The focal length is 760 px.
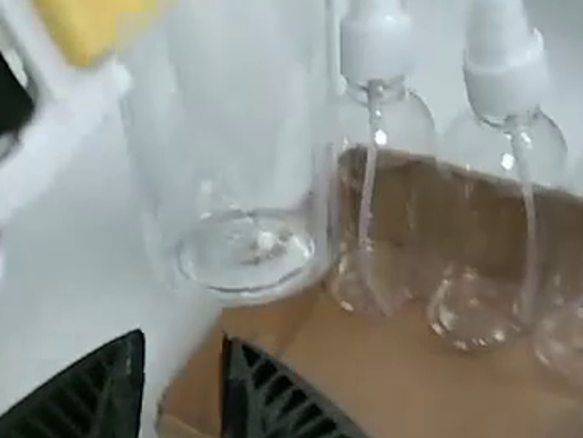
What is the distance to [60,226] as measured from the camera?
43.2 centimetres

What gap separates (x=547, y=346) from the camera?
12.86 inches

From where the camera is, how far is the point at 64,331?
1.208ft

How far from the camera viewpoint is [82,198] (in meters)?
0.45

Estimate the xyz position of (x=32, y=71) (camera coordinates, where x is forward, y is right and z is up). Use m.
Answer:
(0.102, -0.035, 0.020)

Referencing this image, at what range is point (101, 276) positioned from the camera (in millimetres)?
397

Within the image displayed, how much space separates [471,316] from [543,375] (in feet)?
0.12

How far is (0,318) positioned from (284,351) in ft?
0.50

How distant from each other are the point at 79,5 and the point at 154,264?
1.014 feet

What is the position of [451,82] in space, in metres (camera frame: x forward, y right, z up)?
(0.479, 0.094, 0.081)

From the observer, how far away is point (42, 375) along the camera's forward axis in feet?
1.14

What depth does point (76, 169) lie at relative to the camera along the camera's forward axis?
0.47m

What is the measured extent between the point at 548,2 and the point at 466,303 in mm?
271

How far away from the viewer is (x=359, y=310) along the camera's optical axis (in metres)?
0.35

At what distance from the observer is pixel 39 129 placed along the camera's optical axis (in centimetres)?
10.5

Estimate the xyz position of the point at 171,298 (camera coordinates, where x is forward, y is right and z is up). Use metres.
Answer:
(0.377, -0.060, -0.040)
